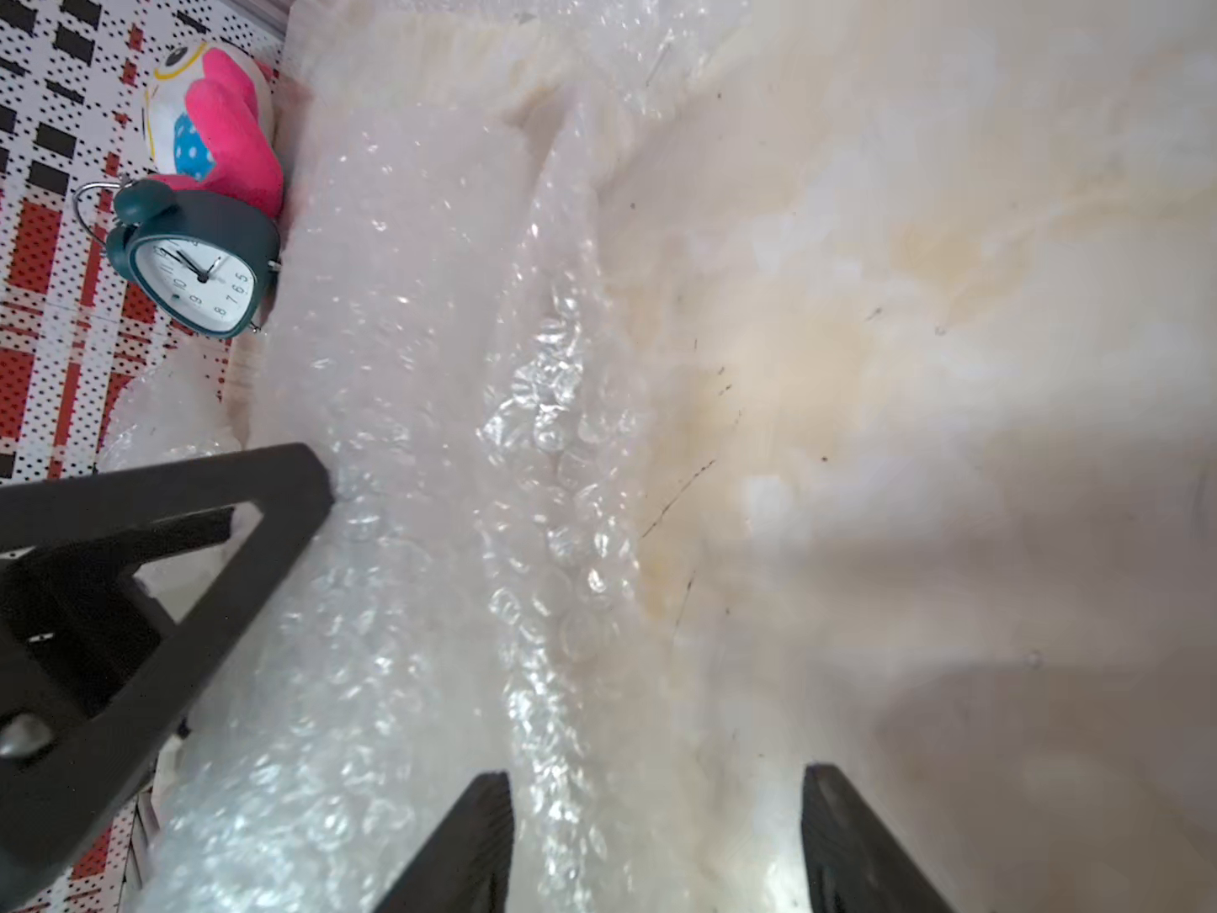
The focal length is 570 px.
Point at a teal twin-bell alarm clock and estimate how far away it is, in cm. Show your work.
Location: (193, 243)
Endpoints: (144, 291), (198, 190)
Apparent size = √((198 - 144)² + (291 - 190)²) = 115 px
Actual size ≈ 7.9 cm
Distance from the camera = focal length × actual size / apparent size = 570 × 7.9 / 115 = 39.2 cm
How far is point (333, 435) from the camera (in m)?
0.14
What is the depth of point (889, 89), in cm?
12.4
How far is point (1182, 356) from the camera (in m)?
0.09
